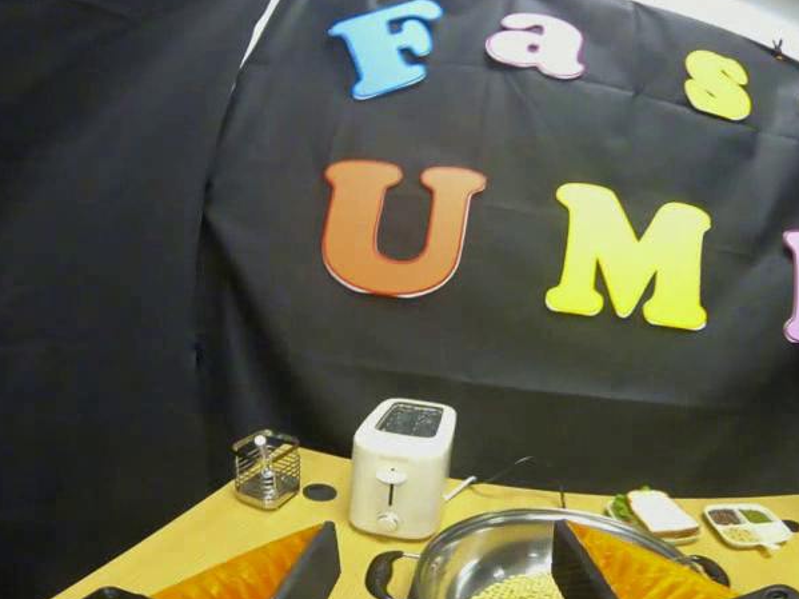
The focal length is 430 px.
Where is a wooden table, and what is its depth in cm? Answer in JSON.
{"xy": [194, 540], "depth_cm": 38.3}
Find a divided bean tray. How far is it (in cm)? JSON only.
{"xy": [744, 520], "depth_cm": 55.6}
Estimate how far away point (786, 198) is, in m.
0.718
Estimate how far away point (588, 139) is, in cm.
77.1
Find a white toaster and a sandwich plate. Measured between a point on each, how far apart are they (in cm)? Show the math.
White toaster: at (403, 466), depth ≈ 48.1 cm
Sandwich plate: at (658, 511), depth ≈ 57.6 cm
Difference across the image ≈ 40.5 cm
Depth difference = 57.6 - 48.1 = 9.5 cm
Straight-line distance = sqrt(difference across the image^2 + depth difference^2) = sqrt(40.5^2 + 9.5^2) = 41.6 cm
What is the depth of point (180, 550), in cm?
35.7
